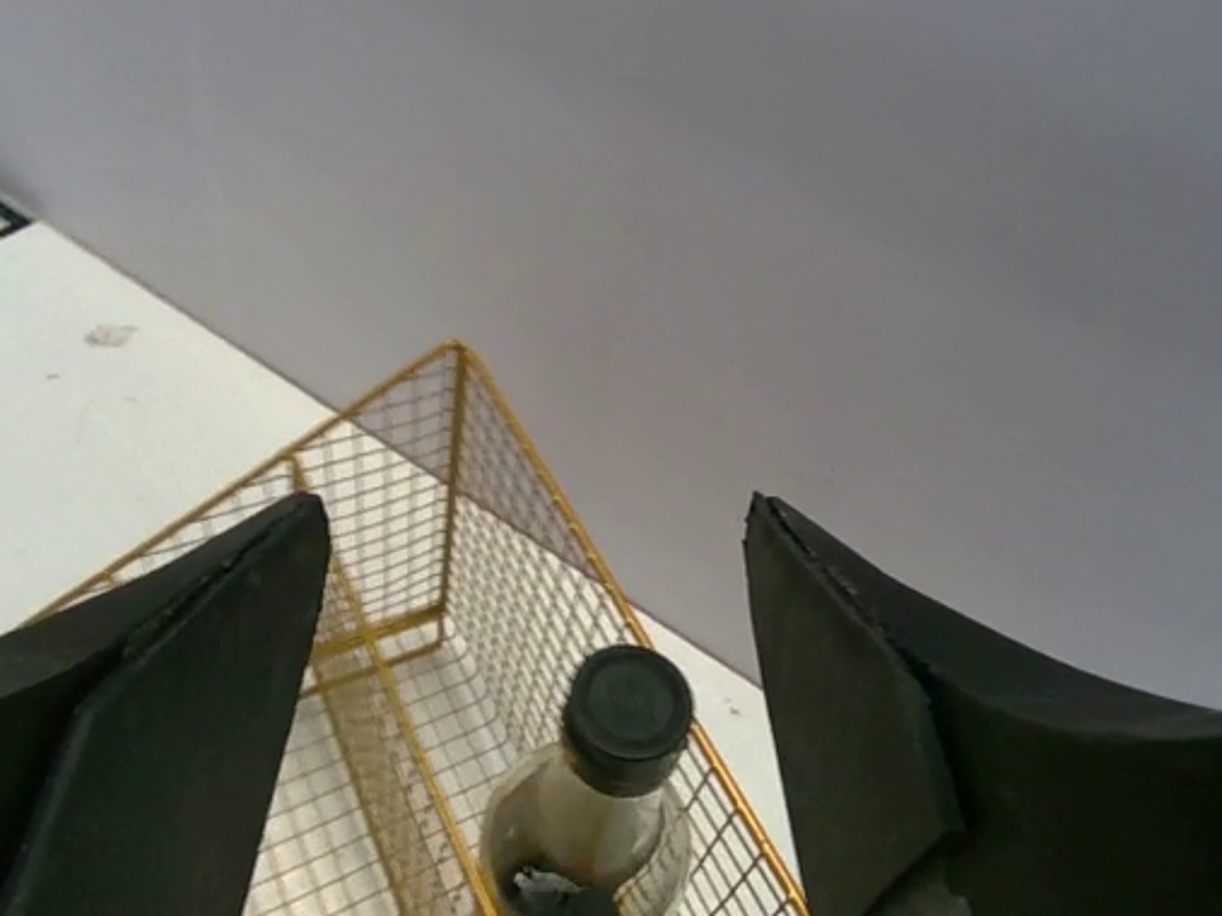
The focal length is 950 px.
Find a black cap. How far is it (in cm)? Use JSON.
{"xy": [630, 700], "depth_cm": 22.8}
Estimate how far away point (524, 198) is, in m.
0.46
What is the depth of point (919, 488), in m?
0.41
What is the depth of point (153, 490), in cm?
59.8
